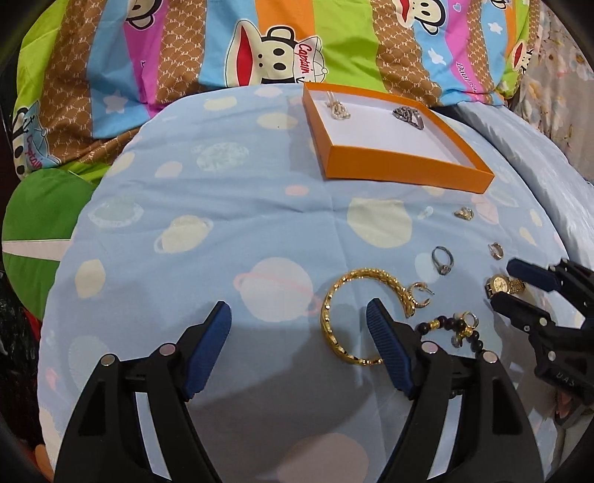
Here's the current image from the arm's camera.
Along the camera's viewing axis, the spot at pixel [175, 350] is 6.9 centimeters out.
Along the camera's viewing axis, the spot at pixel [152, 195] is 17.0 centimeters out.
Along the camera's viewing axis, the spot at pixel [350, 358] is 10.8 centimeters out.
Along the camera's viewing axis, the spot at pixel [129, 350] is 9.8 centimeters out.
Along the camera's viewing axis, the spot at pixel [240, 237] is 15.1 centimeters out.
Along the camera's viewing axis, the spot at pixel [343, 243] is 15.3 centimeters out.
